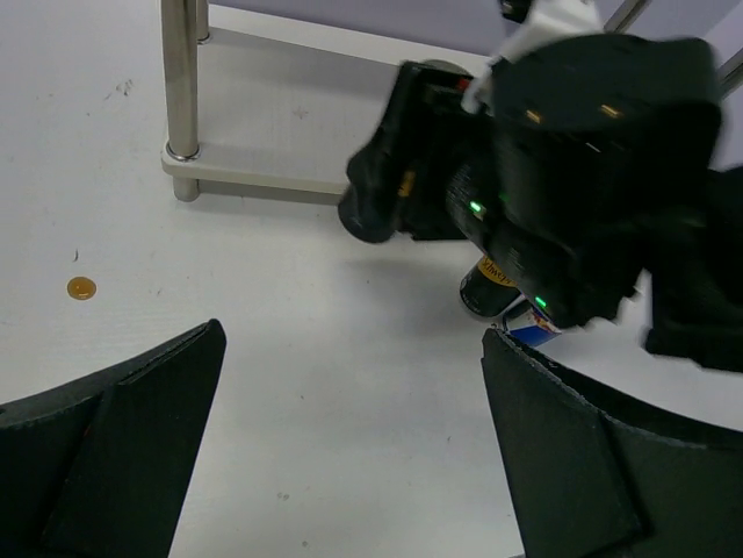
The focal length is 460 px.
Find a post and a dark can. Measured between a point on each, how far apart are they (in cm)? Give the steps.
Post: at (177, 101), depth ≈ 36.0 cm
Dark can: at (489, 291), depth ≈ 47.5 cm
Gap in the image plane ≈ 31.9 cm
Depth gap = 47.5 - 36.0 = 11.5 cm
Distance = √(gap in the image plane² + depth gap²) = √(31.9² + 11.5²) = 33.9 cm
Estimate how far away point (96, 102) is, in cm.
48.7
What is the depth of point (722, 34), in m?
0.79
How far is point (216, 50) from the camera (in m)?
0.49
